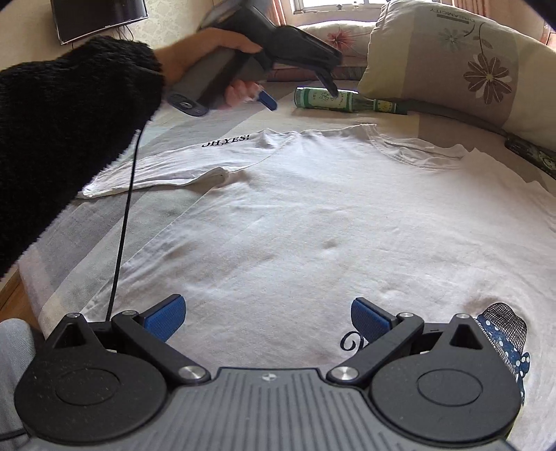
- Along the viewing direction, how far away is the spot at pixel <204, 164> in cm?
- 39.0 cm
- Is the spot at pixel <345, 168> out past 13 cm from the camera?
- yes
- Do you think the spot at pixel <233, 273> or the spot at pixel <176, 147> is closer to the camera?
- the spot at pixel <233, 273>
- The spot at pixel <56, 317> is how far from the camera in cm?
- 22.3 cm
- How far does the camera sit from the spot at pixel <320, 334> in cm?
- 16.9 cm
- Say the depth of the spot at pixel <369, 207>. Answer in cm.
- 25.2 cm
